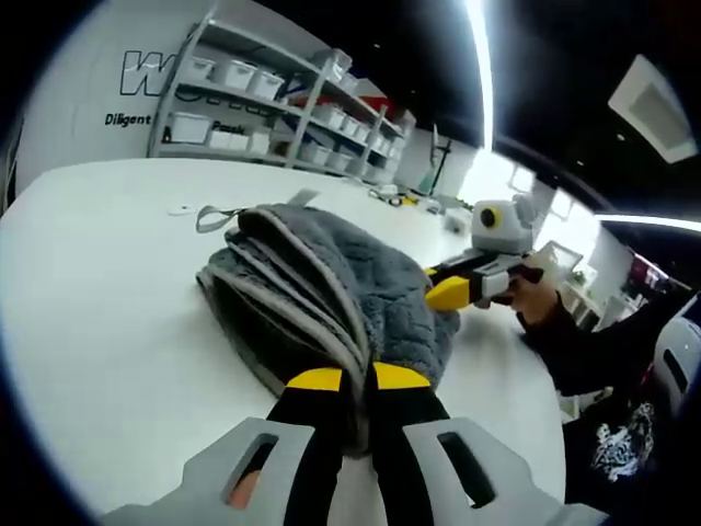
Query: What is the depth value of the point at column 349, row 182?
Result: Approx. 1.40 m.
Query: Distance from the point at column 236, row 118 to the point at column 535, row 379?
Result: Approx. 3.14 m.
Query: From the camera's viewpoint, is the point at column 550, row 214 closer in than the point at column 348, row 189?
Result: No.
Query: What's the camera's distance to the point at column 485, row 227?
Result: Approx. 0.26 m.
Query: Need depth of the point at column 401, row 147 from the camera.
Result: Approx. 4.98 m.
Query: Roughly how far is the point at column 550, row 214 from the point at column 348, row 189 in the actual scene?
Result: Approx. 5.98 m.
